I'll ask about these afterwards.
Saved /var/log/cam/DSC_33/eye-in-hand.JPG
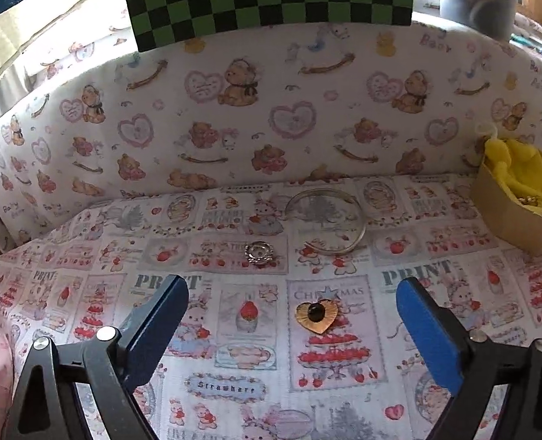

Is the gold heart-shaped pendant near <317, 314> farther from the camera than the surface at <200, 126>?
Nope
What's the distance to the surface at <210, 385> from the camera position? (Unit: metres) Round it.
0.13 m
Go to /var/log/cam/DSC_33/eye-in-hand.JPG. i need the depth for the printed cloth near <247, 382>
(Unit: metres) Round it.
0.13 m
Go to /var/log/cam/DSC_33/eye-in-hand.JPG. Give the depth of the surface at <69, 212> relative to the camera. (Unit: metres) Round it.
0.26 m
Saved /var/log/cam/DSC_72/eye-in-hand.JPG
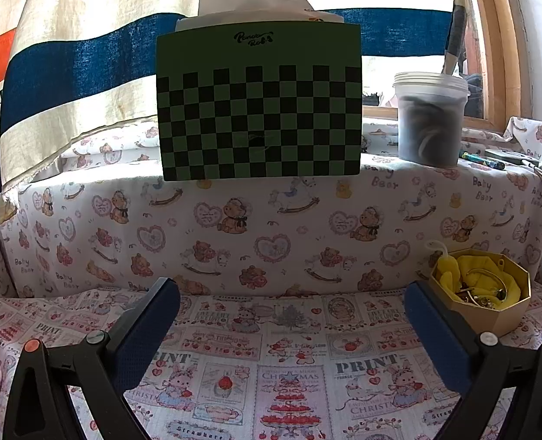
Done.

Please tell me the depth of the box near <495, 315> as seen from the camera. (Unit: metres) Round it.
0.16 m
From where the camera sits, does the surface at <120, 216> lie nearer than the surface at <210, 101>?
Nope
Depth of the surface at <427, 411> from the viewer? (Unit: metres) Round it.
0.13 m
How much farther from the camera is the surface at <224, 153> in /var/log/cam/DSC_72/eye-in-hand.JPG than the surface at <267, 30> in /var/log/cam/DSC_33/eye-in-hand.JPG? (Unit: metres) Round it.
0.07 m
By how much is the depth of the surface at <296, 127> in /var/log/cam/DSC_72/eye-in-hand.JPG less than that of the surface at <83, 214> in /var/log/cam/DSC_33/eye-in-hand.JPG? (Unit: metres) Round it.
0.05 m
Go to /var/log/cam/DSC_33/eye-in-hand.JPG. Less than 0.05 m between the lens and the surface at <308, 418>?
Nope
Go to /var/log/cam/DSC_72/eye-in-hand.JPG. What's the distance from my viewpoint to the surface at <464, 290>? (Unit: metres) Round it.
0.23 m
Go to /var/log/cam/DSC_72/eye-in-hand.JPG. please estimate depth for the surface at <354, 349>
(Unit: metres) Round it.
0.21 m
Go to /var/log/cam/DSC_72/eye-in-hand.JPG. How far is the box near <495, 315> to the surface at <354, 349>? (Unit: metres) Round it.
0.13 m
